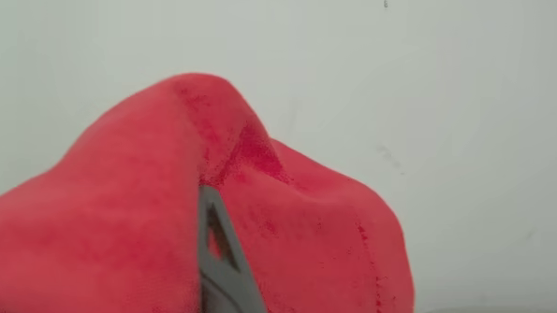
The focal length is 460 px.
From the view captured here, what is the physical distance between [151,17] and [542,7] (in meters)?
0.394

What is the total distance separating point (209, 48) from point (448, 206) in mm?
327

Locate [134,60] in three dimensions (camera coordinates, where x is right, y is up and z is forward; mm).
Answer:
(-174, 116, 527)

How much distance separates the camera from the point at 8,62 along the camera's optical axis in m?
0.541

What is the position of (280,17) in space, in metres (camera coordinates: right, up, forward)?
(-0.001, 0.149, 0.500)

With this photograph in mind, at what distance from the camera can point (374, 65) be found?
1.669 feet

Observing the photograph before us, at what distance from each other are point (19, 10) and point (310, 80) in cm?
36.5

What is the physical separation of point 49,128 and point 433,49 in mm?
470

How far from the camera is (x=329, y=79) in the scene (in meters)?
0.517

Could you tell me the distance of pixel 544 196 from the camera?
0.539 metres

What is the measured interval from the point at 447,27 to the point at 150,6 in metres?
0.314

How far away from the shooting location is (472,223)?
1.832ft

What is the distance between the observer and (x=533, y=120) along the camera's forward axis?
513mm

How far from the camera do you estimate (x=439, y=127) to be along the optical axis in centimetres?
52.5

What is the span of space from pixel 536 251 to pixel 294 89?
33.0 centimetres

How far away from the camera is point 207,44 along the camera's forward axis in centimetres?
51.5

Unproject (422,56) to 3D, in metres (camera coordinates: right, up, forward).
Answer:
(0.143, 0.102, 0.501)

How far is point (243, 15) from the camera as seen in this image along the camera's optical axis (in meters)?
0.502
